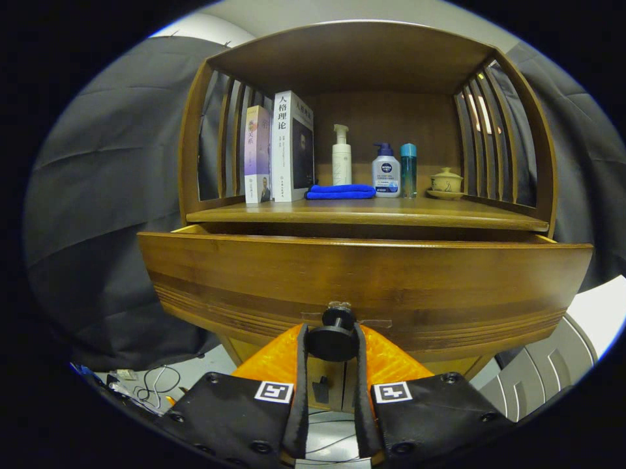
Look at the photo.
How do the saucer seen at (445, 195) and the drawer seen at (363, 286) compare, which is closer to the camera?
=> the drawer
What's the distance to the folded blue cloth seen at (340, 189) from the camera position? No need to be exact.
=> 41 cm
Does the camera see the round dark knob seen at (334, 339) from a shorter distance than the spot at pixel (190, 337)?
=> yes
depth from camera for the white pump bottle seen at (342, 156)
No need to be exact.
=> 46 cm
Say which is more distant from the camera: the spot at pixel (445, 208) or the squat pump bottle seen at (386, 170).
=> the squat pump bottle seen at (386, 170)
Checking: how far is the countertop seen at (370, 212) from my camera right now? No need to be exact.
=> 24 cm
